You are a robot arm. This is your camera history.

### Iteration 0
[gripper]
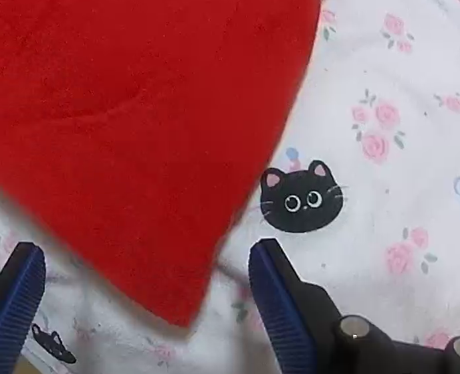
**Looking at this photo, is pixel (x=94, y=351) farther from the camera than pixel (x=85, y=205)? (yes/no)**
Yes.

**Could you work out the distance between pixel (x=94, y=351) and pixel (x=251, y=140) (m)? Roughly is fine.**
About 0.12 meters.

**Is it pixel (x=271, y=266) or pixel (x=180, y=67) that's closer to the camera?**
Pixel (x=271, y=266).

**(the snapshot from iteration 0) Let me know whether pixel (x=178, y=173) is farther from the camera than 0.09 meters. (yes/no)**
Yes.


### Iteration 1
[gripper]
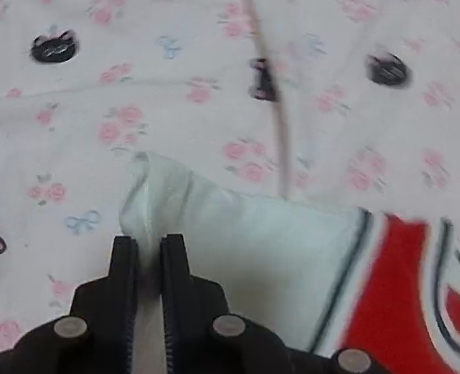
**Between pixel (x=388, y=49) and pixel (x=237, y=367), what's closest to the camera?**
Pixel (x=237, y=367).

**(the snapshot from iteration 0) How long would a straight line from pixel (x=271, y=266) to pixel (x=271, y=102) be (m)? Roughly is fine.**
About 0.08 meters.

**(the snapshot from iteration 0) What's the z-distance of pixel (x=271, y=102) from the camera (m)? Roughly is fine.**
About 0.16 meters.

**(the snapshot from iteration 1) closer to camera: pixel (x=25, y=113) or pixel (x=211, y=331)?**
Pixel (x=211, y=331).

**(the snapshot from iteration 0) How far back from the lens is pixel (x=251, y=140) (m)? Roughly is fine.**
About 0.15 meters.

